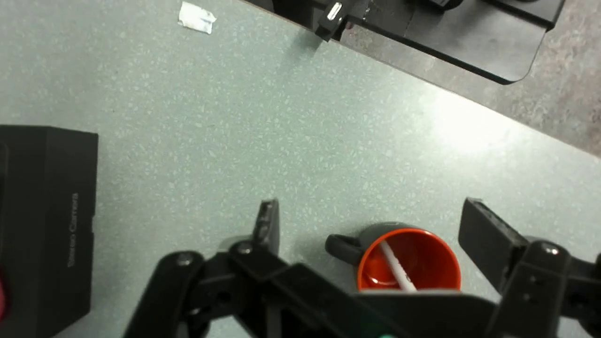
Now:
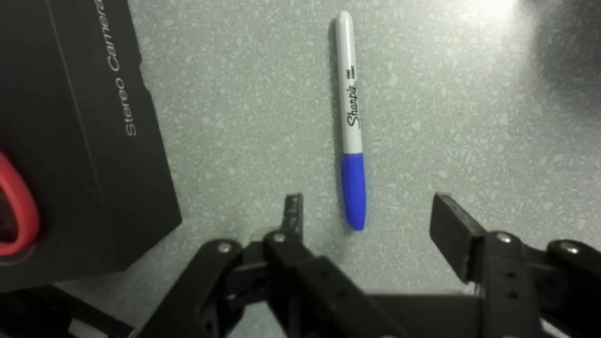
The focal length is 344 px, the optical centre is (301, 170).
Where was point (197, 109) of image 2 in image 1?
[119, 246]
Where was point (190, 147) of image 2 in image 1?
[108, 266]
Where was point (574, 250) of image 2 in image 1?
on the gripper
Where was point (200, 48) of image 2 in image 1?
[129, 214]
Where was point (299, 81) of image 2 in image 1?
[180, 244]
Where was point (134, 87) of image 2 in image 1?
[83, 232]
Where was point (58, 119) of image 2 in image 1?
[31, 263]
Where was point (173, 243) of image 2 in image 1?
[81, 322]
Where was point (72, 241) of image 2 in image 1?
[17, 323]
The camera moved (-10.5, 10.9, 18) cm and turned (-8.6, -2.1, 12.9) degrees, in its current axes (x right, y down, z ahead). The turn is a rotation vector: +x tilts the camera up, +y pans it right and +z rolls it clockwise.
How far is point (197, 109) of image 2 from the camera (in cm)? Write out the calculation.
Match in image 1: (119, 246)
Lens distortion: small
Without the rotation = (119, 246) rotated by (8.6, 2.1, -12.9) degrees = (155, 228)
Parallax in y = 228 - 109 = 119 px
Pixels from centre = 228 - 170 = 58 px
Depth = (focal length · move down - pixels from centre · move ahead) / parallax = (344 · 10.9 - 58 · 18) / 119 = (3749.6 - 1044) / 119 = 2705.6 / 119 = 22.7 cm
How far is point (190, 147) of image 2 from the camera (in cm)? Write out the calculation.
Match in image 1: (108, 266)
Lens distortion: small
Without the rotation = (108, 266) rotated by (8.6, 2.1, -12.9) degrees = (150, 248)
Parallax in y = 248 - 147 = 101 px
Pixels from centre = 248 - 170 = 78 px
Depth = (focal length · move down - pixels from centre · move ahead) / parallax = (344 · 10.9 - 78 · 18) / 101 = (3749.6 - 1404) / 101 = 2345.6 / 101 = 23.2 cm
